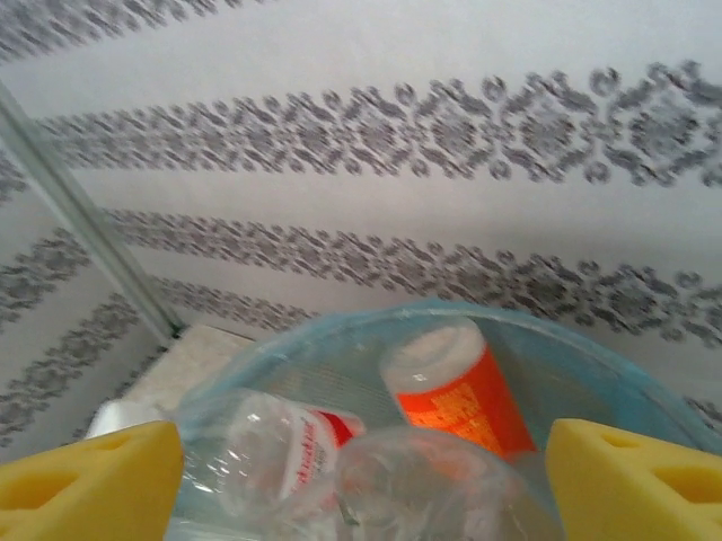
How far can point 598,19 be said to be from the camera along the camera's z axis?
0.720ft

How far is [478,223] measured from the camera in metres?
0.341

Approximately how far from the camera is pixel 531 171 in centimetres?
29.2

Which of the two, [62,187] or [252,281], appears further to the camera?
[62,187]

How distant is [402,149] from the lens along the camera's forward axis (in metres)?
0.328

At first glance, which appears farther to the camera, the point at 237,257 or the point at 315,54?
the point at 237,257

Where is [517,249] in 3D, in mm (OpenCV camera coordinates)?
(120, -20, 340)

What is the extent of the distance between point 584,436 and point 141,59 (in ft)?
1.485

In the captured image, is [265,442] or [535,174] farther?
[535,174]

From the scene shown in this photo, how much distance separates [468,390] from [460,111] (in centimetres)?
17.7

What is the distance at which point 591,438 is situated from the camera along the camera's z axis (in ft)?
0.261

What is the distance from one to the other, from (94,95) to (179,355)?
0.408 metres

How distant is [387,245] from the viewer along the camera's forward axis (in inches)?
15.98

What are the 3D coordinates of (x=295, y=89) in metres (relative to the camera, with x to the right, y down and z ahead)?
(-0.051, -0.142, 0.338)

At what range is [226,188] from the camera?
46.5 centimetres

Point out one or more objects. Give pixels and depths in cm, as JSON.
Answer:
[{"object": "bin", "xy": [339, 338], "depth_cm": 26.5}, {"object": "orange-labelled bottle", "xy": [457, 392], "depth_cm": 21.9}]

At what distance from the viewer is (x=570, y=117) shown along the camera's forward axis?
25.7 cm

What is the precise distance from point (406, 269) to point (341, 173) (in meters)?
0.109
